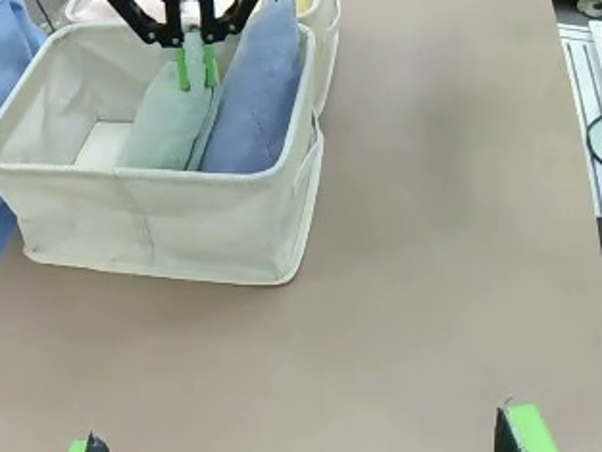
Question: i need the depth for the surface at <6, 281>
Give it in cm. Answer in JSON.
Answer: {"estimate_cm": 64}

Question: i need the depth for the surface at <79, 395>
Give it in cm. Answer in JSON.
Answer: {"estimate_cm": 56}

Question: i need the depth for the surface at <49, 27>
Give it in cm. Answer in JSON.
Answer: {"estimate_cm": 164}

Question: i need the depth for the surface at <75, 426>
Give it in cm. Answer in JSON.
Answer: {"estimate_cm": 54}

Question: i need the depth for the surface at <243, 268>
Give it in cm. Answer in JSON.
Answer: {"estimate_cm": 62}

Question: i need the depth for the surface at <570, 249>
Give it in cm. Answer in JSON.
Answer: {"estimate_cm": 65}

